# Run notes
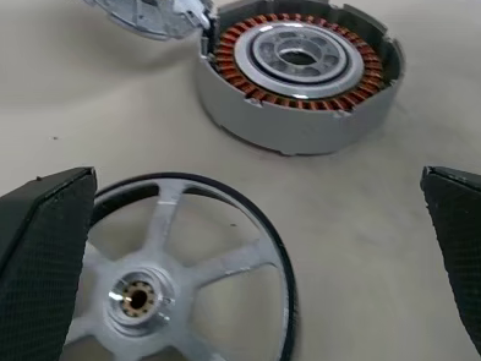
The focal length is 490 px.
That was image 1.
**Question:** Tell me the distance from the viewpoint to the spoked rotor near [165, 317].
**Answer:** 4.9 inches

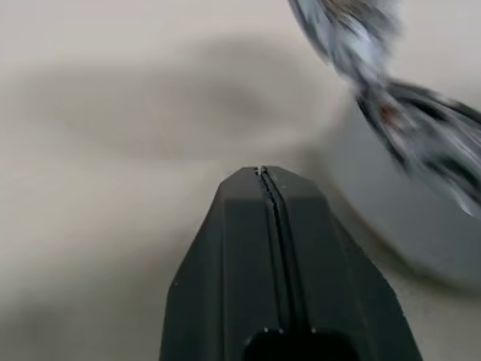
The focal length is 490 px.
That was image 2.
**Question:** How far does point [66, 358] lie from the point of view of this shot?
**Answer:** 4.7 inches

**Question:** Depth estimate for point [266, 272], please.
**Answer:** 2.5 inches

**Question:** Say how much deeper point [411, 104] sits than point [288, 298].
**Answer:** 4.1 inches

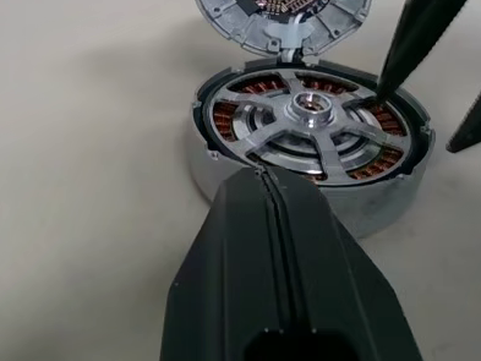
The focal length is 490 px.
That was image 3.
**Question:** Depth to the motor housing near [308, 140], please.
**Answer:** 6.8 inches

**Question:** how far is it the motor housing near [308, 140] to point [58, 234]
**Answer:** 3.6 inches

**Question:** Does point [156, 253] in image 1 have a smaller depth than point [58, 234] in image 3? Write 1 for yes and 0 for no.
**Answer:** 1

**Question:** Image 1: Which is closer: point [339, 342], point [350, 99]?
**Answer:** point [339, 342]

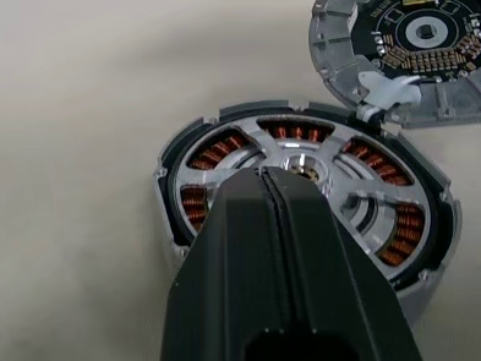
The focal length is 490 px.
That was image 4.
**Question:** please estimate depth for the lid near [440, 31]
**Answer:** 6.4 inches

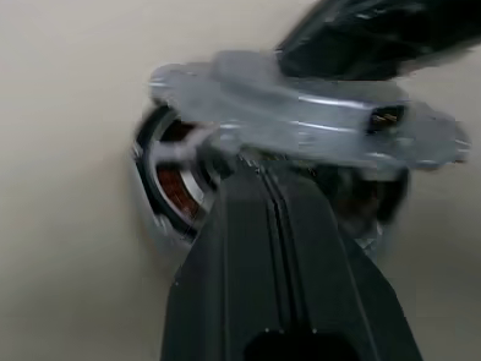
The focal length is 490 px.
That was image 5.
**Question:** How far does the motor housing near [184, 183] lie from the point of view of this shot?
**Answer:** 5.8 inches

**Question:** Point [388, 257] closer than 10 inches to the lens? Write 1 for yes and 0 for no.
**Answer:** 1

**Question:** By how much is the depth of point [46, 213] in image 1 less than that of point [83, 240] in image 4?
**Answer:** 3.1 inches

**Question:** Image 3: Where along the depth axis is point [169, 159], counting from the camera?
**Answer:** 7.7 inches

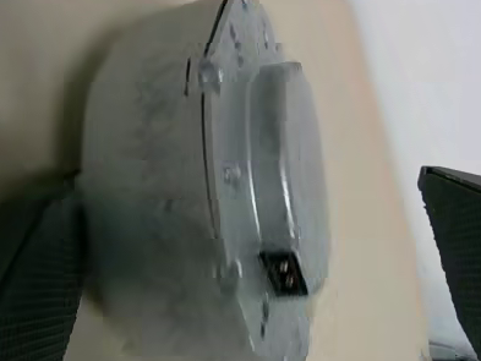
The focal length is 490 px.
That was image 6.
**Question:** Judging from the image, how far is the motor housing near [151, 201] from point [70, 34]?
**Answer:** 1.8 inches

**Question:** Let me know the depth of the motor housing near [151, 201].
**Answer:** 3.2 inches

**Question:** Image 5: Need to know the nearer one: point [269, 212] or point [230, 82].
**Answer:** point [269, 212]

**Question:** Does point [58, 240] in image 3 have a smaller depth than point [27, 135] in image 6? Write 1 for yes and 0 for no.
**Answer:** 0

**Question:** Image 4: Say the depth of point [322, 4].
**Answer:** 6.9 inches

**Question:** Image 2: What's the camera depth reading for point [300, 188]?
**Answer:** 3.2 inches

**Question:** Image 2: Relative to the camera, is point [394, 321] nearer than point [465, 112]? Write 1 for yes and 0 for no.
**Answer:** 1

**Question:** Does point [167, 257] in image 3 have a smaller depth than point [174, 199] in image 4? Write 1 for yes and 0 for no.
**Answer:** 0

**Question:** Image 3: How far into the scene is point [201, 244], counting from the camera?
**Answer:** 2.9 inches

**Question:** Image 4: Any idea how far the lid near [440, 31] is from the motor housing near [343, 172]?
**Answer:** 2.6 inches

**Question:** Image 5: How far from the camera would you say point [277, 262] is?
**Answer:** 2.6 inches

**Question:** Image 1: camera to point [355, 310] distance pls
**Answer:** 6.2 inches

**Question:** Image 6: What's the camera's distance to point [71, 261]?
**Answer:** 3.3 inches

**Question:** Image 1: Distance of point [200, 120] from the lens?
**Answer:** 8.4 inches

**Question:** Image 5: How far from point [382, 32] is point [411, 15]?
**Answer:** 0.3 inches

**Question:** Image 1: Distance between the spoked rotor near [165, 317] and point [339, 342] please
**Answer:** 2.2 inches

